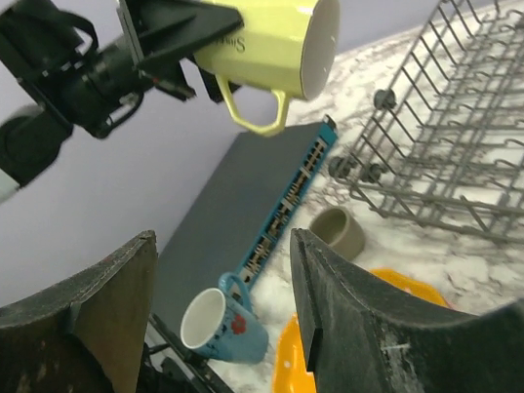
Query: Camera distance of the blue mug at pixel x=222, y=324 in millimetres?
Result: about 468 millimetres
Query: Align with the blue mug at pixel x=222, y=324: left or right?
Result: left
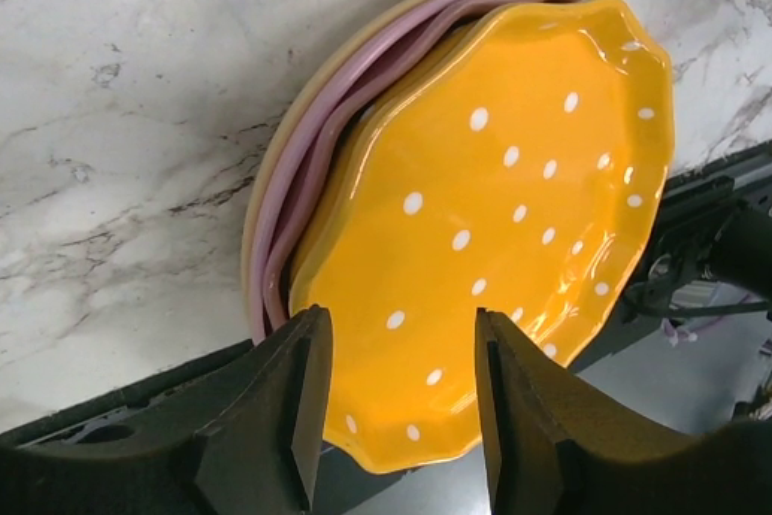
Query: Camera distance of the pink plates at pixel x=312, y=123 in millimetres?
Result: about 166 millimetres
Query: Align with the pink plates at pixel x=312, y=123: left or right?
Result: left
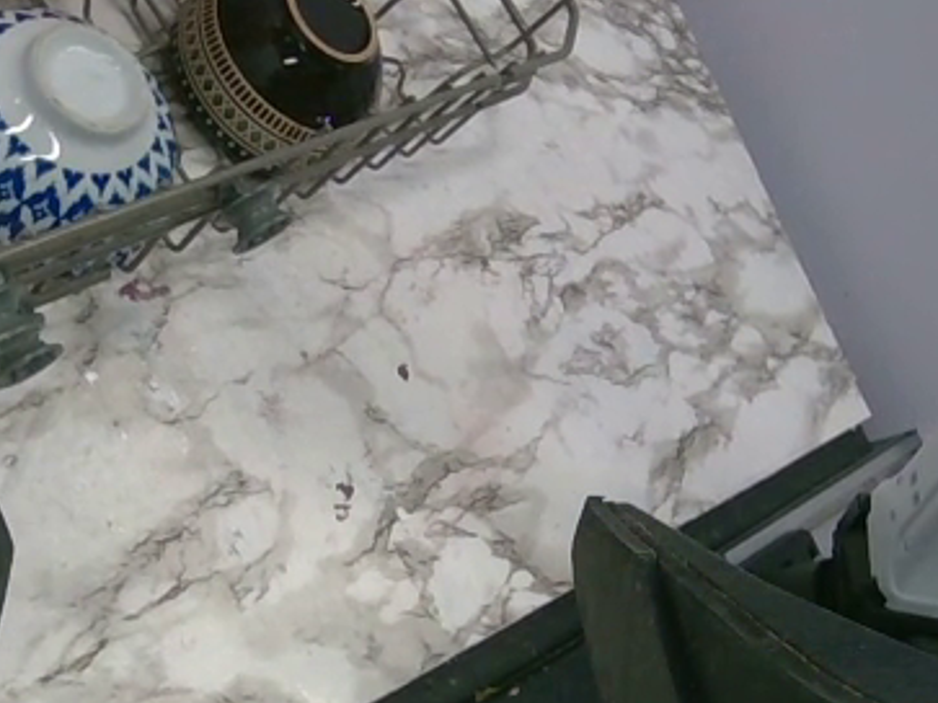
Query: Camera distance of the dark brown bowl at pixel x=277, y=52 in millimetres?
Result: about 467 millimetres
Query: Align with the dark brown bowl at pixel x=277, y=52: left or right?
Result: left
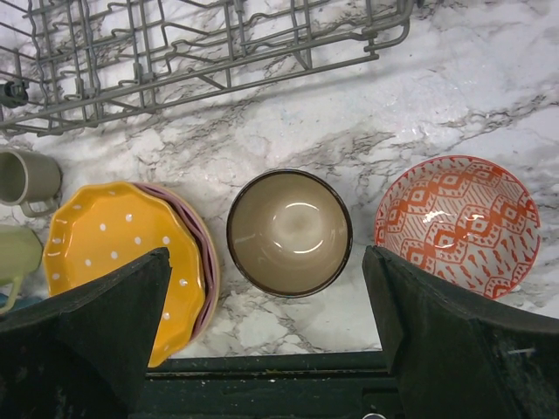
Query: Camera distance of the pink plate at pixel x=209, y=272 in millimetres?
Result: about 344 millimetres
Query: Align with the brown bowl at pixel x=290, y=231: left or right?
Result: right
